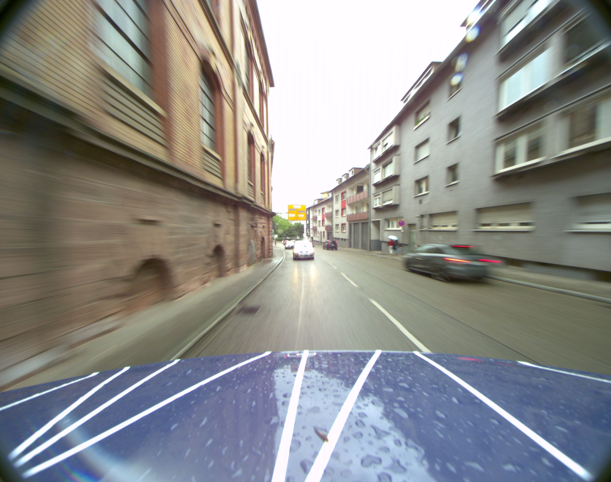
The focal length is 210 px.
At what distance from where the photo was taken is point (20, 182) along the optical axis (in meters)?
2.24

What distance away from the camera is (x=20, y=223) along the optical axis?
2.22 metres

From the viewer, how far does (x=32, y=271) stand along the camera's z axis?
2.30 metres

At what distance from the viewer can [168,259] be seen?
4.83 m

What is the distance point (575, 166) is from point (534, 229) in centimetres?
248

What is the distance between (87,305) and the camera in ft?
10.1

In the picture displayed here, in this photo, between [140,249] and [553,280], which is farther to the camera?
[553,280]

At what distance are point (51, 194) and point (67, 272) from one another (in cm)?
101

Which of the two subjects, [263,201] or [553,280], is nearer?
[553,280]

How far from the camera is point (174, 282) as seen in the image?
5120 millimetres

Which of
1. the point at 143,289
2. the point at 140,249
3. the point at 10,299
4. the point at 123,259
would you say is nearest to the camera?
the point at 10,299

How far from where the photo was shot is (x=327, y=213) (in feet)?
156

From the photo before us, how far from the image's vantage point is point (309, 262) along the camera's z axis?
1514cm

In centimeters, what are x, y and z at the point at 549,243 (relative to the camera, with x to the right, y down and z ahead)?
(916, 2, 810)

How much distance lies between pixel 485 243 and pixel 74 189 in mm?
14689

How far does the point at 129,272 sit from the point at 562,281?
1269 cm

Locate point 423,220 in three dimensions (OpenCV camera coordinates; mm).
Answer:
(9172, -1790, 16822)

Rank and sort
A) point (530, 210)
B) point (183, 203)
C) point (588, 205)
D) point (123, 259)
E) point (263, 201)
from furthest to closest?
point (263, 201) > point (530, 210) > point (588, 205) > point (183, 203) > point (123, 259)

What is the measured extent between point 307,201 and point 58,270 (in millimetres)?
38009

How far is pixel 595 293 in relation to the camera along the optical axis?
602cm

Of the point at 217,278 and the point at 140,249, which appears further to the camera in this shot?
the point at 217,278

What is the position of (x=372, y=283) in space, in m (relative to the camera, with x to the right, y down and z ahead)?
(2.46, 1.48, 8.04)

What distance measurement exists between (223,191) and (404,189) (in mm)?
16530
